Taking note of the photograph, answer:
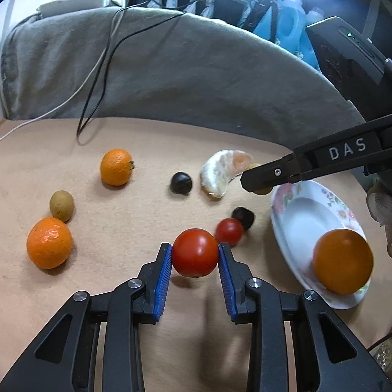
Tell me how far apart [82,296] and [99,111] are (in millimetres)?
284

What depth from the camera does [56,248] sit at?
0.097 metres

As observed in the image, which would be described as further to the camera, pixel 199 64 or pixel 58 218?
pixel 199 64

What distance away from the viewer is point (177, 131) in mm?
275

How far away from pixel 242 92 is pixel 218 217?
21.6 centimetres

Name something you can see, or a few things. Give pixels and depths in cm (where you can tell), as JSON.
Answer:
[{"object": "grey cushion", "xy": [183, 69], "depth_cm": 22.9}, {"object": "small red tomato", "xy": [229, 231], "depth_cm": 15.6}, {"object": "large red tomato", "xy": [195, 255], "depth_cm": 10.6}, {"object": "black cable", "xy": [105, 83]}, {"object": "white cable", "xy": [33, 120]}]

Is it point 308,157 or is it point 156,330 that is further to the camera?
point 156,330

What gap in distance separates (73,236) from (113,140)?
14.3cm

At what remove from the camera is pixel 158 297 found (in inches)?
2.81

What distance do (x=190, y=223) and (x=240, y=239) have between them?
48mm

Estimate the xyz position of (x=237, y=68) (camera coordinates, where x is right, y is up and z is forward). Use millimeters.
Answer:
(63, 197, 233)

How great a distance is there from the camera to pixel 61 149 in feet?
0.617

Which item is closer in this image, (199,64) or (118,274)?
(118,274)

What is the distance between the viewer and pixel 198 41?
19.6 cm

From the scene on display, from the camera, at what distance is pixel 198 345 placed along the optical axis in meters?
0.098

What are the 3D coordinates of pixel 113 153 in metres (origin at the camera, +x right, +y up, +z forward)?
(-0.080, 0.041, 0.164)

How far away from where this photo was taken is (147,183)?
0.623 ft

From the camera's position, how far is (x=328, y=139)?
0.218 ft
